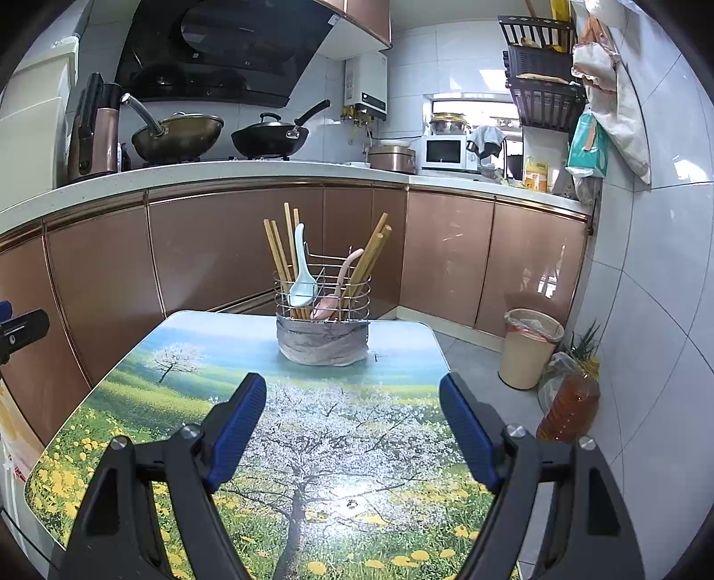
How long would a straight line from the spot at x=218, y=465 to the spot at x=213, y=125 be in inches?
36.1 in.
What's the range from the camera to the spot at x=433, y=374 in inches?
16.1 in.
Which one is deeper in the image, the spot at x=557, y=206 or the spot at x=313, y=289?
The spot at x=557, y=206.
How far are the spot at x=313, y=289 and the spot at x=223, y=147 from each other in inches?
42.3 in.
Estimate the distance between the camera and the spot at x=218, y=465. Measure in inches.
2.5 in.
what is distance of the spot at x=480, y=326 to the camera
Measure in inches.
49.8 in.
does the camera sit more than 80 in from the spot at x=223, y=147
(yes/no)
No.
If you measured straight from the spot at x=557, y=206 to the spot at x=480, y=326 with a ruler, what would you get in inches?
27.3 in.
